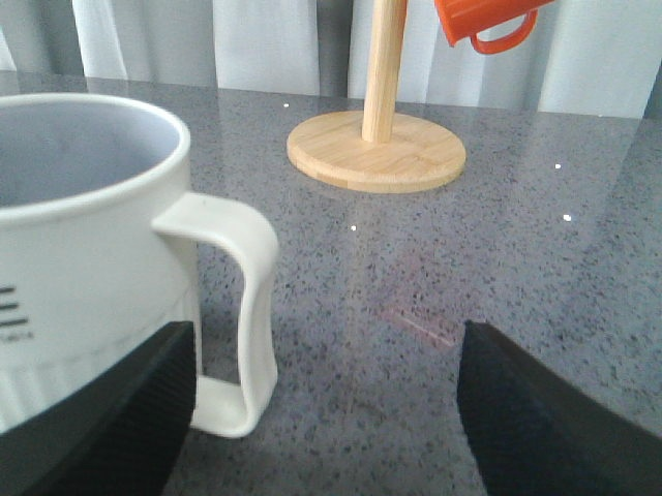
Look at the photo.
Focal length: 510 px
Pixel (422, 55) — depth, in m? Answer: 0.474 m
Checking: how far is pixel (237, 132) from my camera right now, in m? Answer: 0.411 m
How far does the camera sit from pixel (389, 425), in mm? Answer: 180 mm
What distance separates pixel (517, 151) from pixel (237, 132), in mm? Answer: 223 mm
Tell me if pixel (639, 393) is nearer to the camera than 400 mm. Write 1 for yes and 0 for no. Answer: 1
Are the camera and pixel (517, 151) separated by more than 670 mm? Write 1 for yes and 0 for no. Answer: 0
